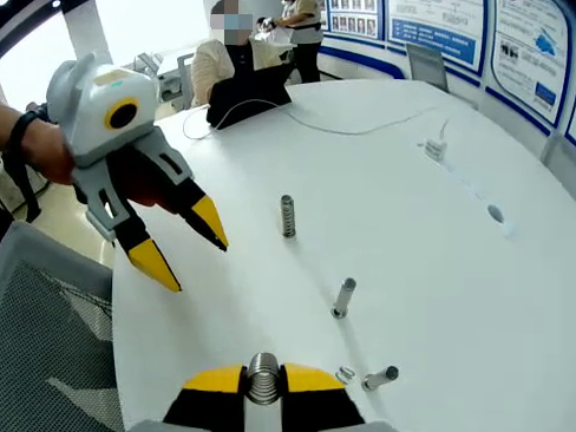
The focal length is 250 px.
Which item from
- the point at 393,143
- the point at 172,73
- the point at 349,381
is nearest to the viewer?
the point at 349,381

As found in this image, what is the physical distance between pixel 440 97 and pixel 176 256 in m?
1.019

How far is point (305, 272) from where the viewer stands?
0.264 meters

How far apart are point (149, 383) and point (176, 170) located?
0.207m

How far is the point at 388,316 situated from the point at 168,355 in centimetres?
22.7

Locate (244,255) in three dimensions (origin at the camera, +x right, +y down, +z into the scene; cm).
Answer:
(-5.0, 4.6, 28.3)

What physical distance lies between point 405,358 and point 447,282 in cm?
10.9

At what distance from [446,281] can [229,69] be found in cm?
108.6

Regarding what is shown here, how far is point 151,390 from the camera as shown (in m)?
0.169

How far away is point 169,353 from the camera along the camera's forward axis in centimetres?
19.9

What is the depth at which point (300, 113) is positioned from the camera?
22.25 inches

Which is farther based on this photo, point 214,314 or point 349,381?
point 214,314

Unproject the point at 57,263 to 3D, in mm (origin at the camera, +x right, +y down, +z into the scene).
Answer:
(-281, 47, 202)

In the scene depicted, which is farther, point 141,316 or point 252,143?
point 252,143

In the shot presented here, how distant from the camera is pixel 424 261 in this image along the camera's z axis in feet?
0.870

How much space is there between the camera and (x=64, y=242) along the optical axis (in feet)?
4.458

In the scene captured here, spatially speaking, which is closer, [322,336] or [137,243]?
[137,243]

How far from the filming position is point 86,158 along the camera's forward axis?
136 millimetres

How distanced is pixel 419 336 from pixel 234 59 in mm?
1181

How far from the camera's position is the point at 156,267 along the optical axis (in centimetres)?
16.0

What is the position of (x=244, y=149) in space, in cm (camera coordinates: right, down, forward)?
(-7.9, -12.8, 45.6)

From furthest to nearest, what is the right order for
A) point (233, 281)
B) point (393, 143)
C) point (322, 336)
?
point (393, 143) → point (233, 281) → point (322, 336)

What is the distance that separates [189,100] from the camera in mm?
1112
